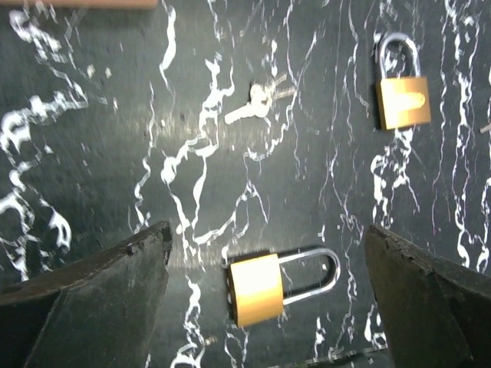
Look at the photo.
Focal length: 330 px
Query: In the real world, how long is the padlock at (402, 92)? Use cm. Answer in JSON.
Result: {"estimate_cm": 10.0}
Query: What depth does the camera see the padlock at (402, 92) at? Use cm. Answer in JSON.
Result: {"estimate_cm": 35.0}
